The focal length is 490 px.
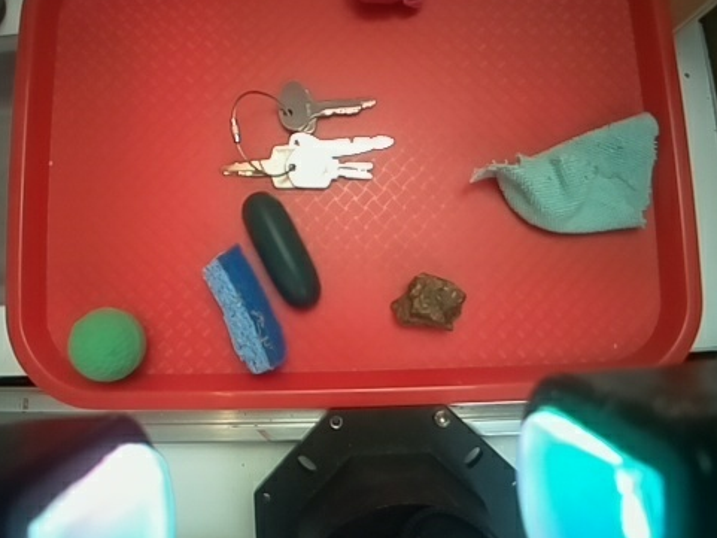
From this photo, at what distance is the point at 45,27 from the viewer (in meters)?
0.308

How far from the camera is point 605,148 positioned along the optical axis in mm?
311

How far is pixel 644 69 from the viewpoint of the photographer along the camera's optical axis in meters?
0.324

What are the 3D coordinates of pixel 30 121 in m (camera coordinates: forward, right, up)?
(0.299, -0.210, 0.095)

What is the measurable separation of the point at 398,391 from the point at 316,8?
0.833 feet

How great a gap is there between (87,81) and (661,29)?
382 millimetres

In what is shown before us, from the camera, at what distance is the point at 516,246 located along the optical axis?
0.315 m

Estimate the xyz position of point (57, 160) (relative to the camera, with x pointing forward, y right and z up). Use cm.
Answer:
(31.0, -19.7, 7.1)

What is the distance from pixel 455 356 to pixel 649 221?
0.513ft

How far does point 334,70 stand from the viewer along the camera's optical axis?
321mm

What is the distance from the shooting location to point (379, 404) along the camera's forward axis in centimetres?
28.4

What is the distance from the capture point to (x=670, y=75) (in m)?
0.310

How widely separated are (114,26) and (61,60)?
0.042 metres

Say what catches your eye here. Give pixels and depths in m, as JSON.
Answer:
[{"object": "brown rock", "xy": [430, 300], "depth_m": 0.296}, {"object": "green ball", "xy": [108, 343], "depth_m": 0.275}, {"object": "tray", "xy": [119, 87], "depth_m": 0.315}, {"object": "blue cloth", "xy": [579, 173], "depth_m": 0.308}, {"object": "blue sponge", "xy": [243, 310], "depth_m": 0.286}]

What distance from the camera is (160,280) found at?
0.304 metres
